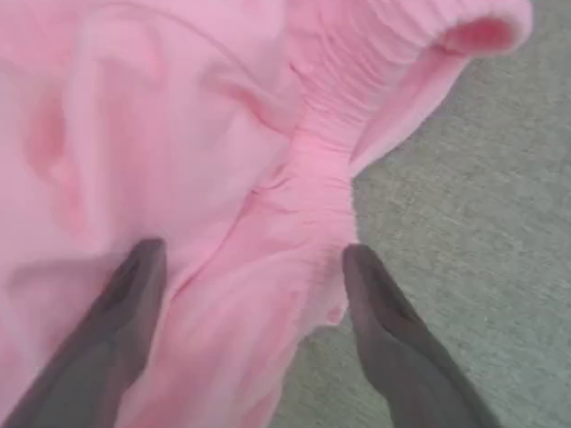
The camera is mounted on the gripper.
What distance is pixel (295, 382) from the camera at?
That's 12.8 cm.

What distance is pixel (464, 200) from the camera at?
That's 14.0 cm.

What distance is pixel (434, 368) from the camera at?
That's 7.7 cm.

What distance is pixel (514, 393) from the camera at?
That's 13.0 cm.

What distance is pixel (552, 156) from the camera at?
That's 14.4 cm.

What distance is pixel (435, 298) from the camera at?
That's 13.4 cm.

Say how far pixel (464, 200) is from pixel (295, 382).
Close to 7.3 cm.

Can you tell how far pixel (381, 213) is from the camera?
It's roughly 13.8 cm from the lens.

